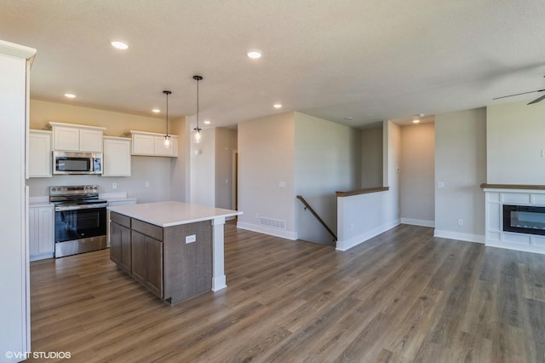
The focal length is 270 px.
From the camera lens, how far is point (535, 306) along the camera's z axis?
2.88 m

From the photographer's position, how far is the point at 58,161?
4652mm

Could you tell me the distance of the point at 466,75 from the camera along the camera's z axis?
3.57 meters

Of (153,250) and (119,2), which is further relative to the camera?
(153,250)

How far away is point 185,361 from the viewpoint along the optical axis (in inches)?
80.4

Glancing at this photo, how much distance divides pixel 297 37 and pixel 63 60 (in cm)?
273

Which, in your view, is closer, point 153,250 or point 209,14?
point 209,14

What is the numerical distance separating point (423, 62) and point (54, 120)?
6062 millimetres

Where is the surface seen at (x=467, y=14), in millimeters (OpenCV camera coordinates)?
(1612, -1386, 2209)

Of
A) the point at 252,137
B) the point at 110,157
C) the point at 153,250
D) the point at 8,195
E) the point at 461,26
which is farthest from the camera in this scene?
the point at 252,137

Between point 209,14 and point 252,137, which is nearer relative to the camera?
point 209,14

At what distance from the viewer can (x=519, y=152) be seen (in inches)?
197

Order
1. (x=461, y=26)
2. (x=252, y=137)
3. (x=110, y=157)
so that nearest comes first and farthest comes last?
(x=461, y=26)
(x=110, y=157)
(x=252, y=137)

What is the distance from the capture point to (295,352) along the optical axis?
7.07ft

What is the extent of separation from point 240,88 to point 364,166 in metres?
5.47

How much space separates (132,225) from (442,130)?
20.8 feet

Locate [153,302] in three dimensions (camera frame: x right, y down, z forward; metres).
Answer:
(-1.33, 1.35, 2.98)

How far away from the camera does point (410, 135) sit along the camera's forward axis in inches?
294

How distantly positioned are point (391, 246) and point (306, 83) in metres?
3.52

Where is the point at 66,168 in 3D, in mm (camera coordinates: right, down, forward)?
(-3654, -235, 4738)

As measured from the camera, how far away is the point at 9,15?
222cm

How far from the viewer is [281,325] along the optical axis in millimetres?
2539

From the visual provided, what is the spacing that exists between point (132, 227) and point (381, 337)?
10.0 ft
